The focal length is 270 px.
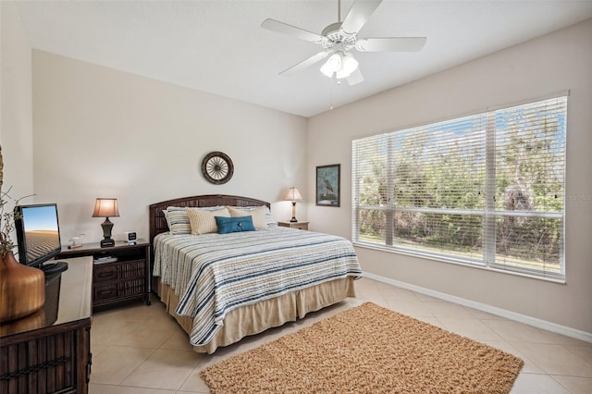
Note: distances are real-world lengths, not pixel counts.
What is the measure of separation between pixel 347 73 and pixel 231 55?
55.5 inches

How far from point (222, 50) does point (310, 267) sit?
7.92 feet

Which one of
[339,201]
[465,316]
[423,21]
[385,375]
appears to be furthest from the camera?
[339,201]

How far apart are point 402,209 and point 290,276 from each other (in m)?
2.03

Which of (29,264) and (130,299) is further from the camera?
(130,299)

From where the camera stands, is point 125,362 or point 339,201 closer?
point 125,362

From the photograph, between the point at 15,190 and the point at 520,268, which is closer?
the point at 15,190

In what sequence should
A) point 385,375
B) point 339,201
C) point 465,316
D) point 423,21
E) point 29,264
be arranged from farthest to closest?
point 339,201
point 465,316
point 423,21
point 385,375
point 29,264

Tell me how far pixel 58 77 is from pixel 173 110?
1.20 metres

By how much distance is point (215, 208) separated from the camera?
3.84 m

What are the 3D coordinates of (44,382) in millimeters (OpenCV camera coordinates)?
(-979, 723, 1053)

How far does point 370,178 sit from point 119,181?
11.3 feet

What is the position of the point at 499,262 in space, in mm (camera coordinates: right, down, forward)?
(2170, 694, 2873)

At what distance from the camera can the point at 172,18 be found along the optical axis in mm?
2316

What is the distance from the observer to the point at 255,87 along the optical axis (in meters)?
3.80

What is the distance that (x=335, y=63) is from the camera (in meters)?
2.11

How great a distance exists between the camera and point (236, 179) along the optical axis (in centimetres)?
438

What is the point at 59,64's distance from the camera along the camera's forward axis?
296cm

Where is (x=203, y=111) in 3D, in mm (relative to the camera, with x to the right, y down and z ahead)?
(-1363, -1267, 3998)

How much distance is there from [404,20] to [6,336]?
3.10 m

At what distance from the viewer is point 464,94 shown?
310 centimetres

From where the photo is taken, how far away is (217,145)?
13.6ft

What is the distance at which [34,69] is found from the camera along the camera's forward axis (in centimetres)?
283
